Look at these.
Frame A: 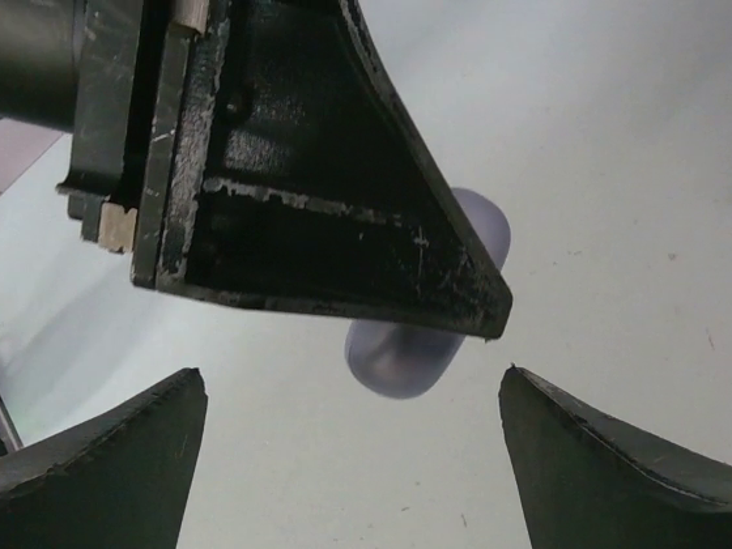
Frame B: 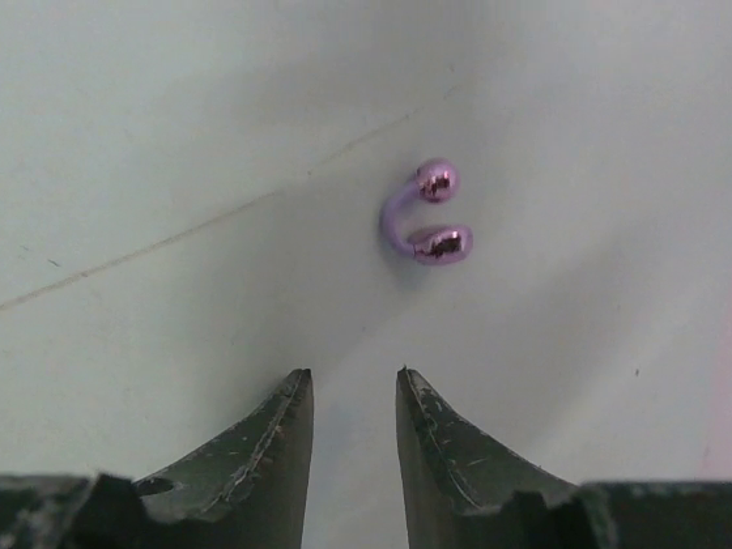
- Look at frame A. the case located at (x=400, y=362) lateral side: right
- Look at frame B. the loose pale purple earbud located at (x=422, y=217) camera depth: 0.17 m
